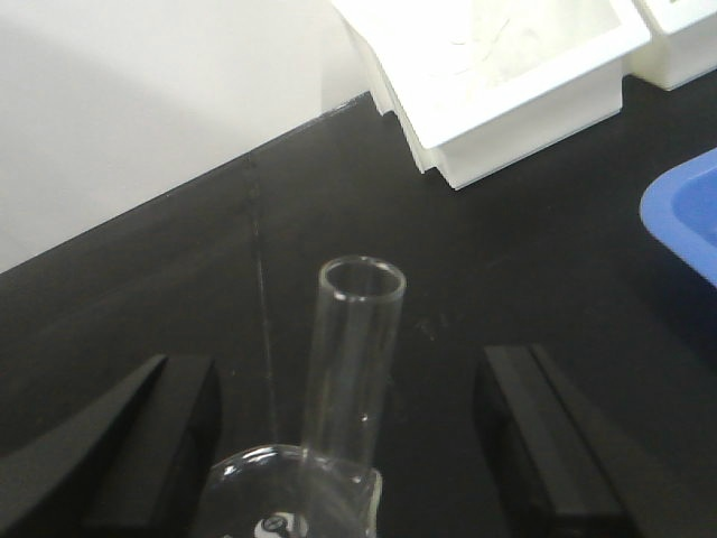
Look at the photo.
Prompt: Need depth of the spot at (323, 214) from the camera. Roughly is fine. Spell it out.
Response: forty-seven centimetres

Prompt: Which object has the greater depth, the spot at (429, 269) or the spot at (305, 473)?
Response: the spot at (429, 269)

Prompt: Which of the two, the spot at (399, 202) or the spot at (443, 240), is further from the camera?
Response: the spot at (399, 202)

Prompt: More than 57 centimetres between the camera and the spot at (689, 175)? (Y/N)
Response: N

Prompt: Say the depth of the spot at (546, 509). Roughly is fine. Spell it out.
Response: seven centimetres

